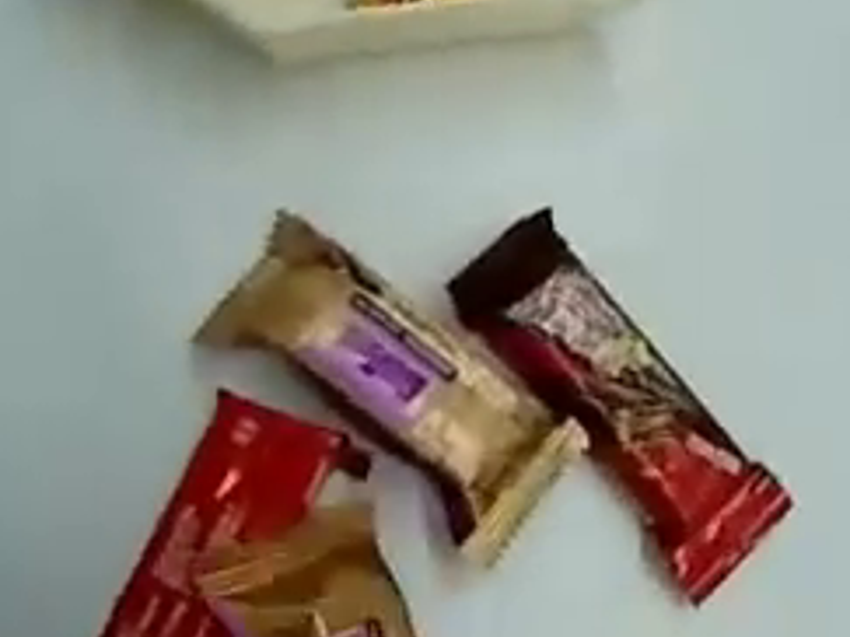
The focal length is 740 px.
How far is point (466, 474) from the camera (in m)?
0.148
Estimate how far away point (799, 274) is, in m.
0.189
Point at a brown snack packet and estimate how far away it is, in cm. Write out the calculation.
Location: (428, 386)
Endpoints: (251, 270), (538, 500)
Size in pixels = √((538 - 251)² + (500 - 270)²) = 368 px
Actual size ≈ 8.3 cm
Depth = focal length × actual size / size in pixels = 740 × 8.3 / 368 = 16.7 cm
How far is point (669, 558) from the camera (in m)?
0.157
